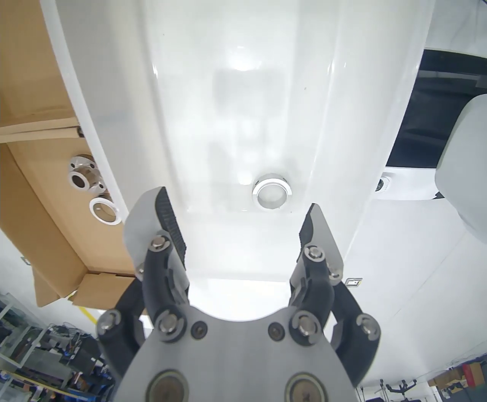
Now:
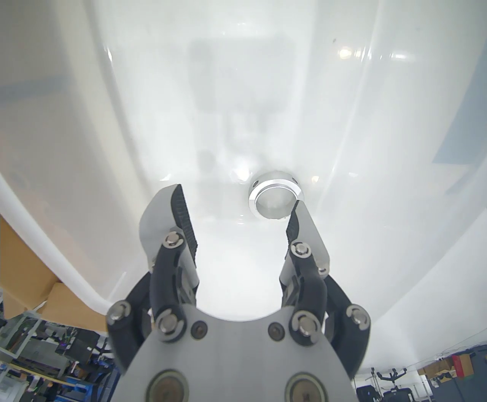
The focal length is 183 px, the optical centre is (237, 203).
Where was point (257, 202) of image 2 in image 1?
[258, 197]
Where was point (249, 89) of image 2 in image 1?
[251, 117]
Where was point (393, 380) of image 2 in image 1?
[403, 392]
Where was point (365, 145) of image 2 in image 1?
[334, 152]
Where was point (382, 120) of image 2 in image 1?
[345, 134]
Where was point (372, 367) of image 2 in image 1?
[381, 379]
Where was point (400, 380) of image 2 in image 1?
[410, 392]
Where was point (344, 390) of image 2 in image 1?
on the gripper
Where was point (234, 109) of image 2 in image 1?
[241, 129]
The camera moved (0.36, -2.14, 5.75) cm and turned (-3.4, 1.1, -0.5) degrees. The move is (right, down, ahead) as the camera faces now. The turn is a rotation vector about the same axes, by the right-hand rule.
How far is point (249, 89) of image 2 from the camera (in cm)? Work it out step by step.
In image 1: (251, 117)
Lens distortion: small
Without the rotation = (251, 117) rotated by (3.4, -1.1, 0.5) degrees = (249, 104)
Shift in y = 104 - 89 = 15 px
Pixels from centre = 104 - 203 = -99 px
Depth = (focal length * move down - pixels from centre * move ahead) / shift = (183 * (-2.14) - (-99) * 5.75) / 15 = (-391.62 - (-569.25)) / 15 = 177.63 / 15 = 11.8 cm
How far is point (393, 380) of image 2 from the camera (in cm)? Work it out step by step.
In image 1: (403, 392)
Lens distortion: too large to triangulate
Estimated depth ≈ 260.7 cm
